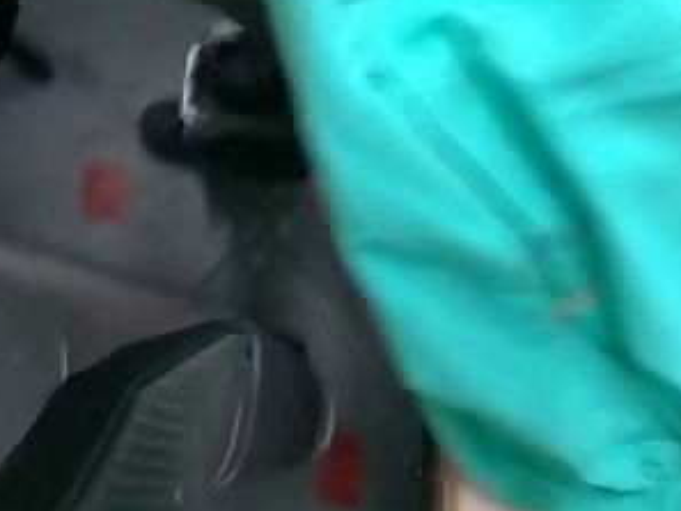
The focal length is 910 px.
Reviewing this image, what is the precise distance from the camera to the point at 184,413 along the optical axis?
0.288 feet

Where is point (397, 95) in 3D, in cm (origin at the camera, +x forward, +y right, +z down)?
(15.6, 1.0, -2.8)

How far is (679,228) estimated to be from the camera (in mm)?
159

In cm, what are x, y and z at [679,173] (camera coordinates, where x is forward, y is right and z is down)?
(15.9, 6.2, -1.5)

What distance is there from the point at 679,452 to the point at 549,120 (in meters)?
0.07

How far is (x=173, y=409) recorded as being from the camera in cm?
8.5

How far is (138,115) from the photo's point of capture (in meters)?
0.88

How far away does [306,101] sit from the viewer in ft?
0.51

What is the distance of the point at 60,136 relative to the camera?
0.87m

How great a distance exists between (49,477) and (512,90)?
109 millimetres

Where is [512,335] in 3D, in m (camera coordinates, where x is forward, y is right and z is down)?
(0.164, 0.032, 0.015)

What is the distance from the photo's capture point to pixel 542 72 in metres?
0.15

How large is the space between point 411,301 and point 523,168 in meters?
0.03

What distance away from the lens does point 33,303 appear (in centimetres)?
30.3

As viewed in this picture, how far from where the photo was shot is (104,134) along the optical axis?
875mm

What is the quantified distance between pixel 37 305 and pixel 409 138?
0.19m
